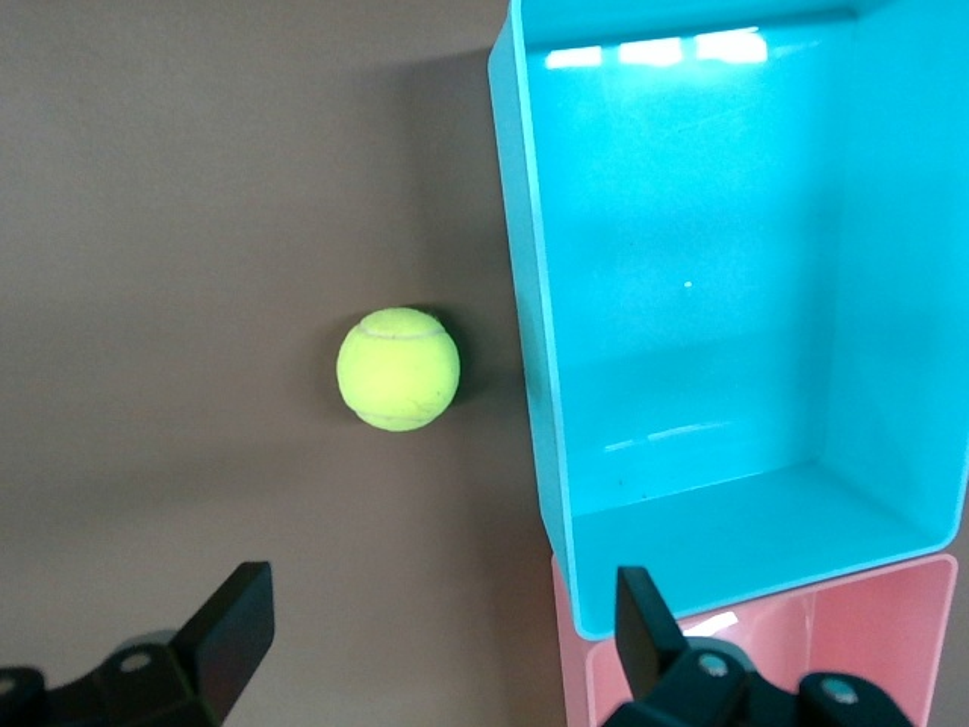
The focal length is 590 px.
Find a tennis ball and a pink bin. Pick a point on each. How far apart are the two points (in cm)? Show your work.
Tennis ball: pixel (398, 367), depth ≈ 29.5 cm
Pink bin: pixel (872, 624), depth ≈ 42.4 cm
Gap in the image plane ≈ 37.6 cm
Depth gap = 42.4 - 29.5 = 12.9 cm
Straight-line distance = √(gap in the image plane² + depth gap²) = √(37.6² + 12.9²) = 39.8 cm
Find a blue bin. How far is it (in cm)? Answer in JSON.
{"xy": [735, 177], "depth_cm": 35.3}
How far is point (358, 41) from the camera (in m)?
0.29
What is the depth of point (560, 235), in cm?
34.4
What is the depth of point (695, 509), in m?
0.40
